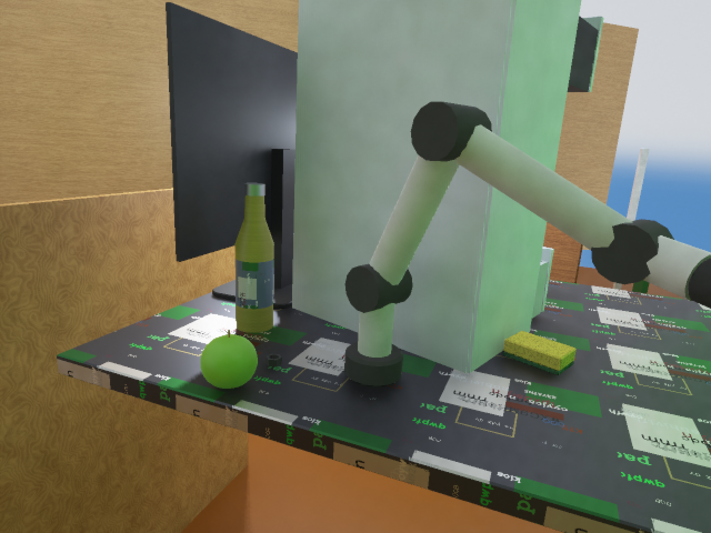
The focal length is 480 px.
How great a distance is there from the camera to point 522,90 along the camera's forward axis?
1.995ft

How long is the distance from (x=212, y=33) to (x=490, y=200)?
18.45 inches

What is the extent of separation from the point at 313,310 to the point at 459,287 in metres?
0.294

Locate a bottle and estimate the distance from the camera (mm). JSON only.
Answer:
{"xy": [254, 265], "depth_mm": 733}

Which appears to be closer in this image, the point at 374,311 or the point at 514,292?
the point at 374,311

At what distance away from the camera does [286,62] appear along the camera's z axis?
0.902 m

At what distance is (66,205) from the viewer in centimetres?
91.9

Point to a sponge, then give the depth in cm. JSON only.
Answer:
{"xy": [539, 352], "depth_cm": 68.6}

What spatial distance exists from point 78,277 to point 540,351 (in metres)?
0.874

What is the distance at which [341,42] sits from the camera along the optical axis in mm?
712

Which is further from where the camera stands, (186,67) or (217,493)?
(217,493)

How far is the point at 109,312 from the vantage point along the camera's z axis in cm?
105.0

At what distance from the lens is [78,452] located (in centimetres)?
102.7

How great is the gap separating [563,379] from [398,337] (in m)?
0.238

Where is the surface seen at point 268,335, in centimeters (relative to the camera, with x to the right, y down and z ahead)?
(-13.6, 10.9, 75.1)

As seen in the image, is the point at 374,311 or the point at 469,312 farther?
the point at 469,312

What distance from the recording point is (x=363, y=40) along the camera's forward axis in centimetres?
68.6

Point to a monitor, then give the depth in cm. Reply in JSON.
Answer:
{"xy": [230, 139], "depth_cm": 77.7}

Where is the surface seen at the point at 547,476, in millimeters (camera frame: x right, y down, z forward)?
(184, 202, 461)

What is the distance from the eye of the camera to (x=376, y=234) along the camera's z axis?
727 mm
